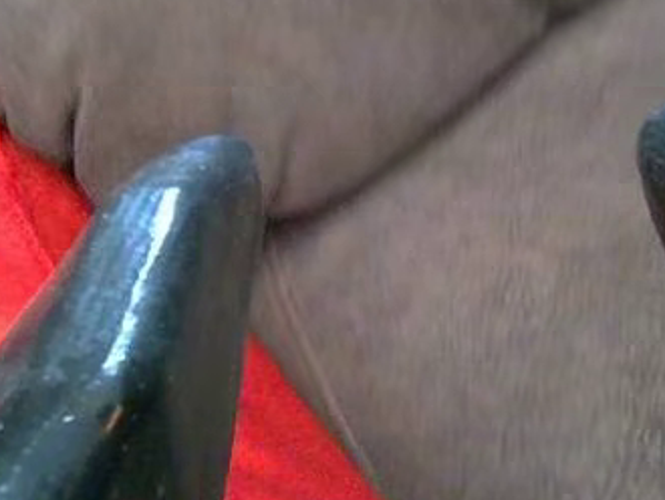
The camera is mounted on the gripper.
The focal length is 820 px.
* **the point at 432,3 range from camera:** 222 millimetres
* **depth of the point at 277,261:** 255 millimetres
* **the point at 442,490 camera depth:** 217 millimetres
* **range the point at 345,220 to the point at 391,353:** 44 millimetres
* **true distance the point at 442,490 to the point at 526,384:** 35 millimetres
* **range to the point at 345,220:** 250 millimetres
